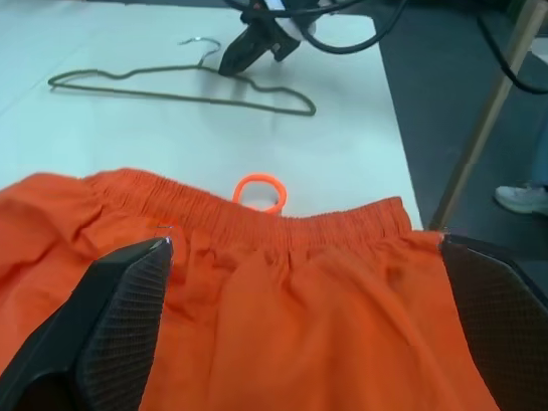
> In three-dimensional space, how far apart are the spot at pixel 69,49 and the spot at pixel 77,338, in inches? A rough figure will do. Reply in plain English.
Looks like 23 in.
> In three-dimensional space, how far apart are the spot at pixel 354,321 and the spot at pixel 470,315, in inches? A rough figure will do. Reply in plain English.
Looks like 4 in.
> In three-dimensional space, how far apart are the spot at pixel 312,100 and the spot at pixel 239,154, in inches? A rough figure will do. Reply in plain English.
Looks like 5 in.
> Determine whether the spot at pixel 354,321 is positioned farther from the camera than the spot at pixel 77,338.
Yes
